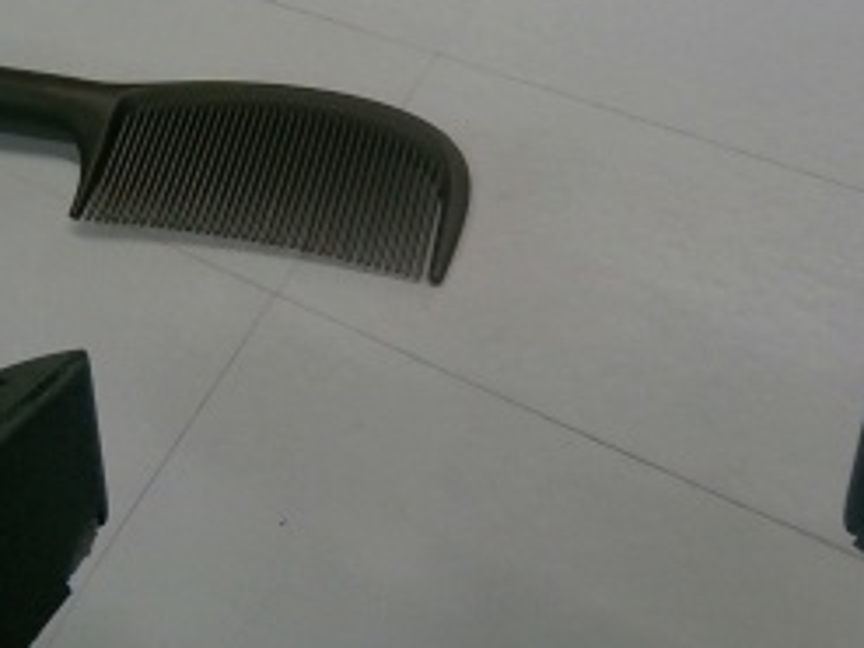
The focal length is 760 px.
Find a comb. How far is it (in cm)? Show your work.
Location: (190, 148)
Endpoints: (101, 221), (125, 86)
Apparent size = √((125 - 101)² + (221 - 86)²) = 137 px
True size ≈ 4.1 cm
Distance from the camera = focal length × true size / apparent size = 760 × 4.1 / 137 = 22.7 cm
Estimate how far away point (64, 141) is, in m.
0.226
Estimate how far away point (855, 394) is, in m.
0.174
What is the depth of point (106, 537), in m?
0.178
